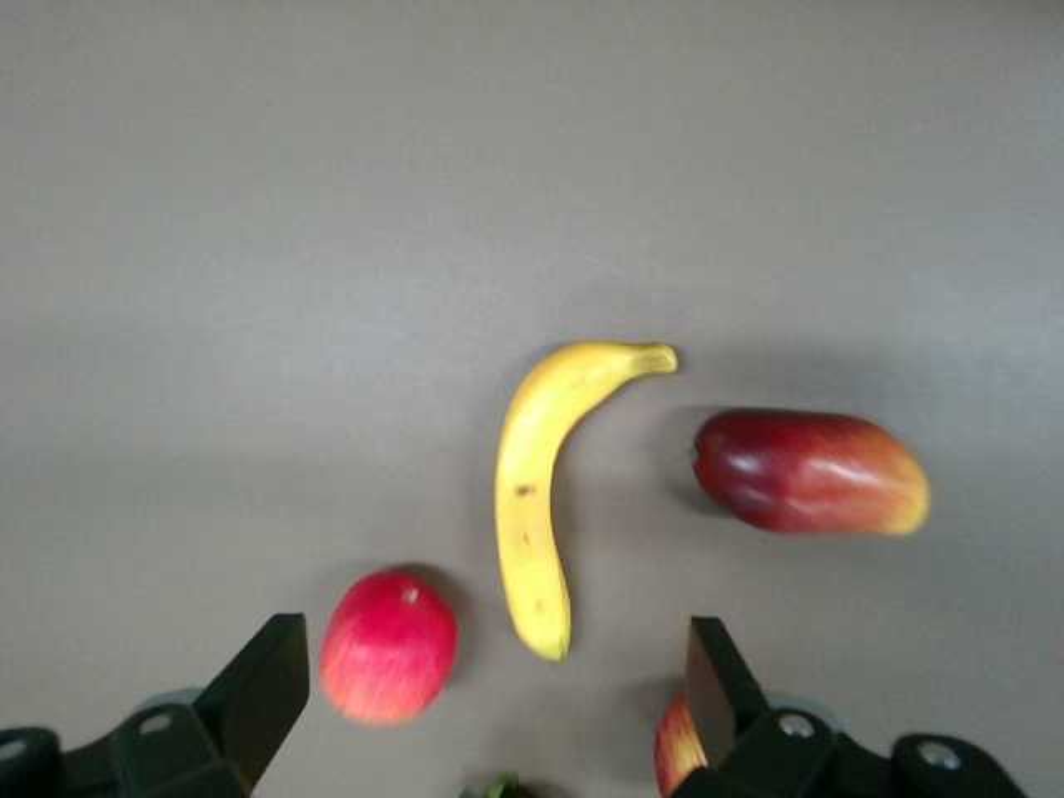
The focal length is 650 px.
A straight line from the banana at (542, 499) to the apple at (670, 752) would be 15 cm long.
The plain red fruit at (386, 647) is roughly 7 cm across.
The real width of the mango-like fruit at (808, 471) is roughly 6 cm.
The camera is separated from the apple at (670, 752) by 35 cm.
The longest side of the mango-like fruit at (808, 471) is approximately 12 cm.
